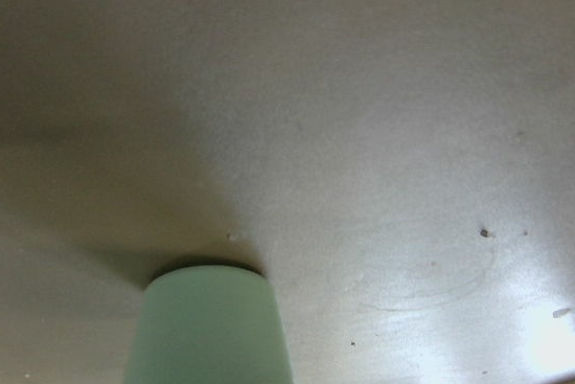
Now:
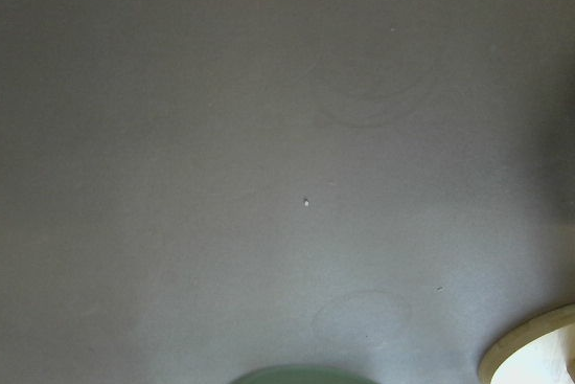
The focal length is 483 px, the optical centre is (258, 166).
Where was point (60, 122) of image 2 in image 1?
[123, 324]
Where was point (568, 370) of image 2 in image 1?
out of view
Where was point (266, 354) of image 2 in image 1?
out of view
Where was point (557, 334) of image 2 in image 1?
out of view
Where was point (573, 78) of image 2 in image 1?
out of view
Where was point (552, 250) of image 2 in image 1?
out of view
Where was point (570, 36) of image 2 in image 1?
out of view
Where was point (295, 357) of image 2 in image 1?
out of view
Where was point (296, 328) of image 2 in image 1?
out of view
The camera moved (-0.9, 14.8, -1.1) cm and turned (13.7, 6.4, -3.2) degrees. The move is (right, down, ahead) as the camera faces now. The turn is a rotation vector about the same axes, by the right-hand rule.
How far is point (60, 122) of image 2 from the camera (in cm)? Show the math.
Same point in image 1: (123, 324)
Lens distortion: small
Corrected for the turn = (123, 324) rotated by (-13.7, -6.4, 3.2) degrees = (28, 465)
Shift in y = 465 − 122 = 343 px
Pixels from centre = 465 − 166 = 299 px
Depth = (focal length × move down − pixels from centre × move ahead) ÷ shift = (483 × 14.8 − 299 × (-1.1)) ÷ 343 = (7148.4 − (-328.9)) ÷ 343 = 7477.3 ÷ 343 = 21.8 cm
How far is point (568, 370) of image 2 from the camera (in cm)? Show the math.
Same point in image 1: out of view, so can't triangulate
Depth by eye ≈ 37.5 cm
